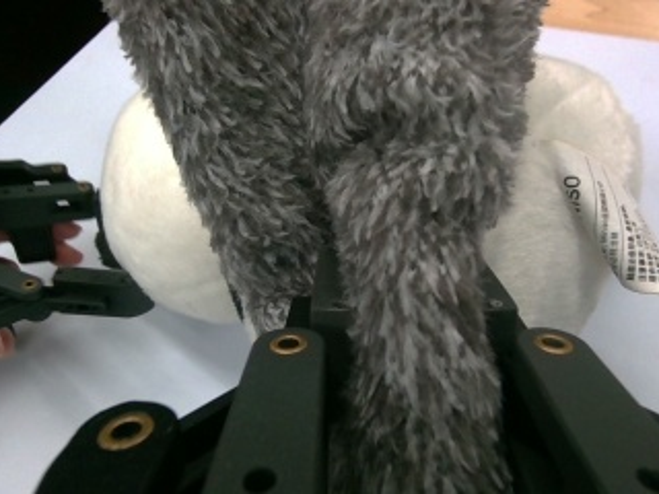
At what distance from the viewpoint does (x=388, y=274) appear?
0.071 meters

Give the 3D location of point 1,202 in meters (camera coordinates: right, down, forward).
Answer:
(-0.165, -0.022, 0.235)

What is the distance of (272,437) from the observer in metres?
0.054

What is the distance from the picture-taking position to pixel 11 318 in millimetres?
198

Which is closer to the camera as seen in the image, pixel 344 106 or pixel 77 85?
pixel 344 106

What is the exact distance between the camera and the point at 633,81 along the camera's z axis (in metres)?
0.252

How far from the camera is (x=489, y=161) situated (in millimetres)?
70

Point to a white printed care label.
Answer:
[629, 237]

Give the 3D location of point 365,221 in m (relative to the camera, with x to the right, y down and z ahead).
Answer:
(0.006, -0.004, 0.074)

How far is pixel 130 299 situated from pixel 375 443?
174 millimetres

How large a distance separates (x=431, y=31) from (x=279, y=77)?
33 mm

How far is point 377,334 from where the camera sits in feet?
0.233

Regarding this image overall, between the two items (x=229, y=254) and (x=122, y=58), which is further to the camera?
(x=122, y=58)

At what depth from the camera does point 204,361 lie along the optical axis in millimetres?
254

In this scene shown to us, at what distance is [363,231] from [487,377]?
30mm

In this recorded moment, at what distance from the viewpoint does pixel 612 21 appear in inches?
12.02

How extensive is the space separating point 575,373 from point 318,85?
0.209 feet
